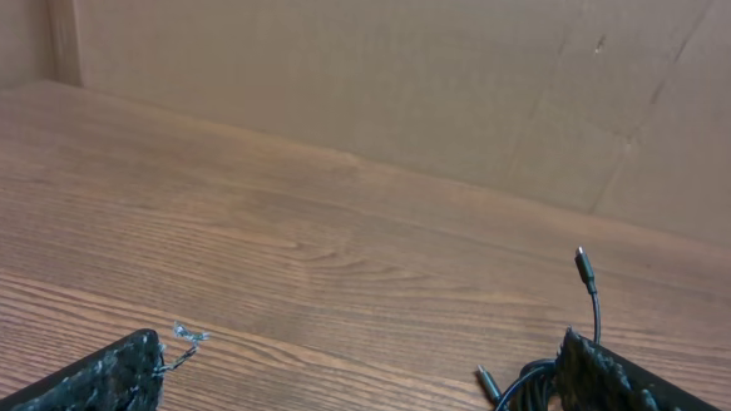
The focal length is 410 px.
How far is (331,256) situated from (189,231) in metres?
0.14

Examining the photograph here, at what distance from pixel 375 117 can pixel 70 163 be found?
37.8cm

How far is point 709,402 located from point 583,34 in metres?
0.42

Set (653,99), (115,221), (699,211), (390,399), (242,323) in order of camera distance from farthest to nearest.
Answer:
(699,211), (653,99), (115,221), (242,323), (390,399)

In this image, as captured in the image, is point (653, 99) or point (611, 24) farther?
point (653, 99)

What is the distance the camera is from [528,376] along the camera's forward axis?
0.28 meters

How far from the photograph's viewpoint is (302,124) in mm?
613

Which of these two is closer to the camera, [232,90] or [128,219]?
[128,219]

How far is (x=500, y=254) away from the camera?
461mm

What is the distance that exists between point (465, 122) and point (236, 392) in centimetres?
46.3

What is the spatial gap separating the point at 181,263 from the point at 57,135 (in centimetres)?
28.6

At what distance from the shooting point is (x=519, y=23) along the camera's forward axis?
0.52m

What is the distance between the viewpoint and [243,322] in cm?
30.5

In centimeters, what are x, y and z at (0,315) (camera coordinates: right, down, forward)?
(-24.3, 7.3, 26.9)

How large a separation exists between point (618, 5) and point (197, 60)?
561mm

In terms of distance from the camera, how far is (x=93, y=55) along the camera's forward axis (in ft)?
1.98

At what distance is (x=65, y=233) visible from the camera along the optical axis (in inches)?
13.61

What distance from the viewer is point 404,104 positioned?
1.907 feet

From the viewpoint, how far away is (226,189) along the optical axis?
460mm

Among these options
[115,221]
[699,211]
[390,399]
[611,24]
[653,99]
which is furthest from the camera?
[699,211]

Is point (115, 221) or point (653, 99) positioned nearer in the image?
point (115, 221)

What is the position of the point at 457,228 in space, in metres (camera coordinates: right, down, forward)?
(0.111, 0.028, 0.492)

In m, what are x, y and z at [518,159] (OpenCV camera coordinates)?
(0.226, -0.067, 0.601)
